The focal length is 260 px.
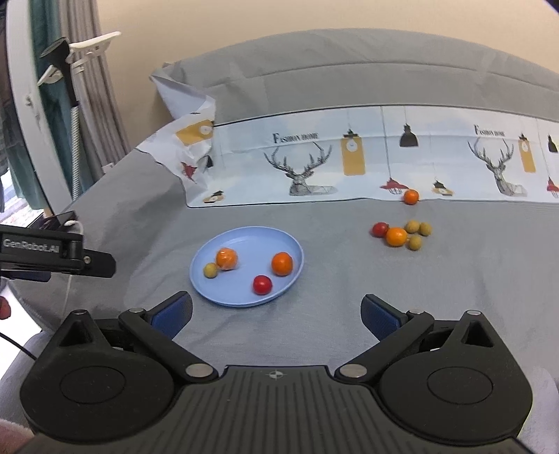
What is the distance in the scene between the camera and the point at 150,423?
36 millimetres

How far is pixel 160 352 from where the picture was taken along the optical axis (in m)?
0.063

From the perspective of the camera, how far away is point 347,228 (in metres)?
0.514

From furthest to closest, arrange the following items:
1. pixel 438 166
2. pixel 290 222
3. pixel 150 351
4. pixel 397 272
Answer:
pixel 438 166, pixel 290 222, pixel 397 272, pixel 150 351

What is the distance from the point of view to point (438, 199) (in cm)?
54.9

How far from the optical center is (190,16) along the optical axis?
669mm

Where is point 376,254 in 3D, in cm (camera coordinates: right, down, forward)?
(17.7, 3.7, 44.1)

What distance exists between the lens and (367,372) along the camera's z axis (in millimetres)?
56

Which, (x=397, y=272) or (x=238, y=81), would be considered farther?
(x=238, y=81)

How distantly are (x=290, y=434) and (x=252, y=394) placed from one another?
0.047 ft

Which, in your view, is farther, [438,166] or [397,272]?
[438,166]

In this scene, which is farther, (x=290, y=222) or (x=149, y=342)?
(x=290, y=222)

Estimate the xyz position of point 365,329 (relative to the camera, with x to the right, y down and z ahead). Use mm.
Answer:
(119, 129, 323)

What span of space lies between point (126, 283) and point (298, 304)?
319 mm

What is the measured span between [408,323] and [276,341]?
0.918 ft

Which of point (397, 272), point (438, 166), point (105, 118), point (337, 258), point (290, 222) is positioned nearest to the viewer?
point (397, 272)

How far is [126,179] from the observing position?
0.503m

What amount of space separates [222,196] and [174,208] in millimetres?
147

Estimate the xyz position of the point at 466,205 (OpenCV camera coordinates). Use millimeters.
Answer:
(461, -68, 511)

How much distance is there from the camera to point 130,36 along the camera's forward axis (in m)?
0.721

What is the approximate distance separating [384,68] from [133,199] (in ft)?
2.329

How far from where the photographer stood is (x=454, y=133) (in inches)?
22.90

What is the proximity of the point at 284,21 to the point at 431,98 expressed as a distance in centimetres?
52.2
